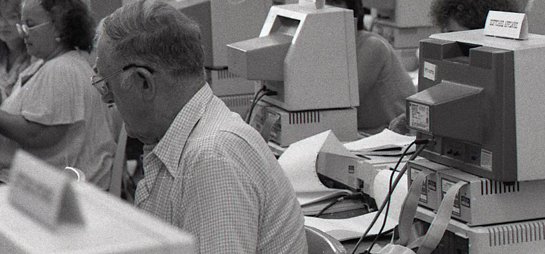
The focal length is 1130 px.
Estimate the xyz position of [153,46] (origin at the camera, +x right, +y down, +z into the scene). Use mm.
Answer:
(-206, -140, 1985)

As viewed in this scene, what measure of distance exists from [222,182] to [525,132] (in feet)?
1.93

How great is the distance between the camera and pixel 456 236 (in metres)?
2.17

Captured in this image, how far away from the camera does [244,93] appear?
4155 millimetres

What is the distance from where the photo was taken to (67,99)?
11.6ft

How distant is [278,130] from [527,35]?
1.30m

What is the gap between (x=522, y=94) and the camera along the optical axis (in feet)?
6.64

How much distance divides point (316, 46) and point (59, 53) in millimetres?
870

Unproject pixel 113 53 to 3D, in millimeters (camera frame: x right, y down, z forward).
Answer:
(-277, -129, 2004)

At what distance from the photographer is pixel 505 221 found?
211 cm

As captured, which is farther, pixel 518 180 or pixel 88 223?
pixel 518 180

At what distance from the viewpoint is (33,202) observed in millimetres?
901

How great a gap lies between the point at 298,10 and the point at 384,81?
58 cm

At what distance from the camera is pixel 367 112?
152 inches

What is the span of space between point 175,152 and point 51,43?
1807mm

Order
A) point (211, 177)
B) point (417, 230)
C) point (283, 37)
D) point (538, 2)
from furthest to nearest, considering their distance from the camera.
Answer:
point (538, 2), point (283, 37), point (417, 230), point (211, 177)

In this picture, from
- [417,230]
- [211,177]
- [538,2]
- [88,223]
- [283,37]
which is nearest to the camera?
[88,223]

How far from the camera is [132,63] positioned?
1.99 metres

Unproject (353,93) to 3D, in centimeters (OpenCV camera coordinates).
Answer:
(24, -10, 334)

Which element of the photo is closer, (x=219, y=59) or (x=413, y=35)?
(x=219, y=59)

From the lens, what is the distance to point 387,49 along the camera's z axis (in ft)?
12.5

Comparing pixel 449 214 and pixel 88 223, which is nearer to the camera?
pixel 88 223

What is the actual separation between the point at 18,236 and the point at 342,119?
8.23ft
